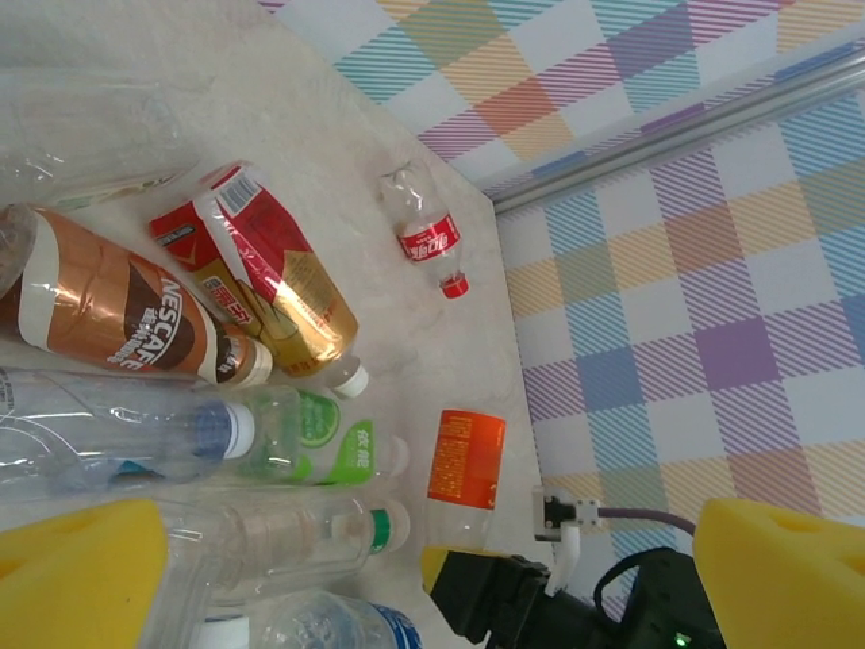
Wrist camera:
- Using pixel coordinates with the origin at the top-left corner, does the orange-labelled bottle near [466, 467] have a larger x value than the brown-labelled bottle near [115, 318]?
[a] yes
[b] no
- a
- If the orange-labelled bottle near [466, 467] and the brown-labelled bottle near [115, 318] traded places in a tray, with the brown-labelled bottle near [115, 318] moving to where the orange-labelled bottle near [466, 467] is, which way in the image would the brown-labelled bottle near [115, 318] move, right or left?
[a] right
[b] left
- a
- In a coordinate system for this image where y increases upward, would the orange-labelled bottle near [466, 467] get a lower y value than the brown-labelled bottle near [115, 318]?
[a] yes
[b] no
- a
